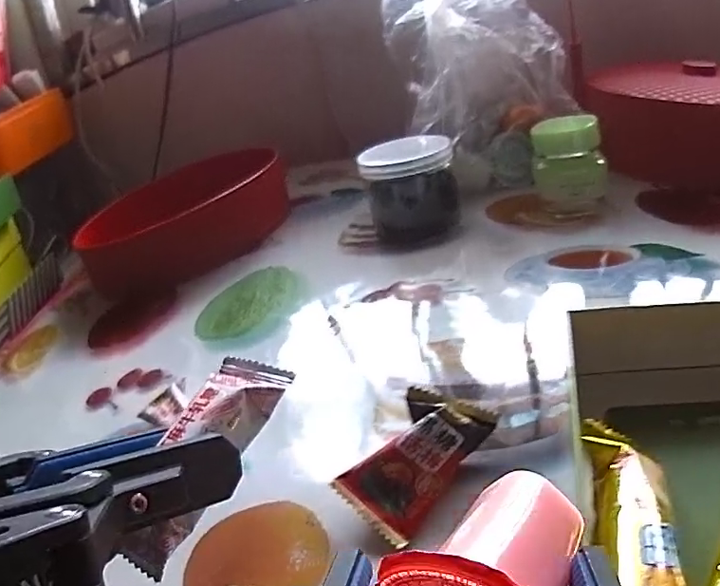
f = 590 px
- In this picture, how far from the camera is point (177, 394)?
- 11.6 in
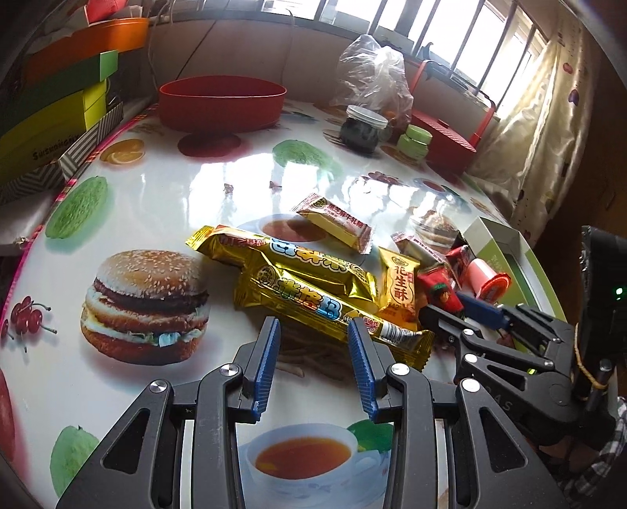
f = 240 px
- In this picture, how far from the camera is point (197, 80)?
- 12.6 in
